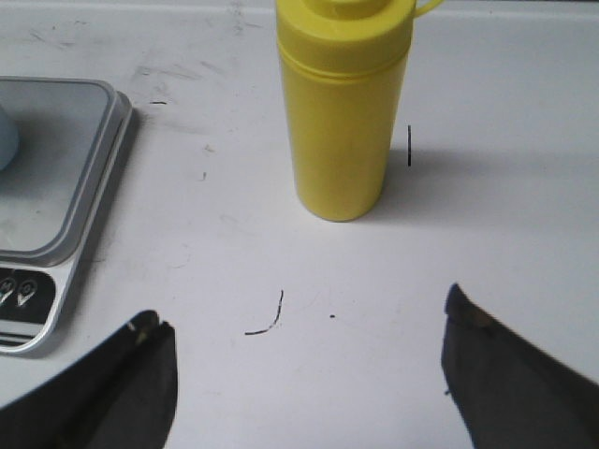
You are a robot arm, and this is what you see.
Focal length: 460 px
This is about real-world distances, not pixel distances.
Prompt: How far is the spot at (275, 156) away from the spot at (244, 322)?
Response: 12.9 centimetres

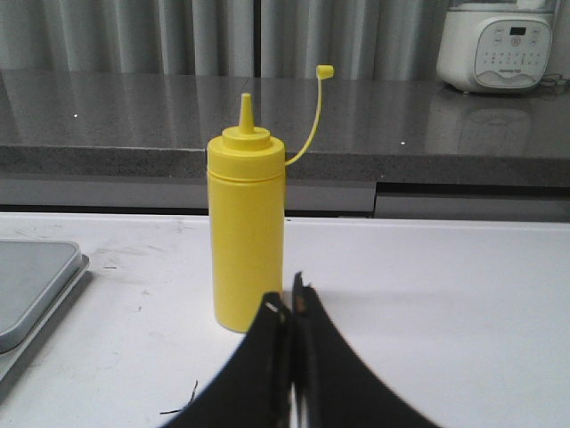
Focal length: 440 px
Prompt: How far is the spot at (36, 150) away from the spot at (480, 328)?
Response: 54.4 centimetres

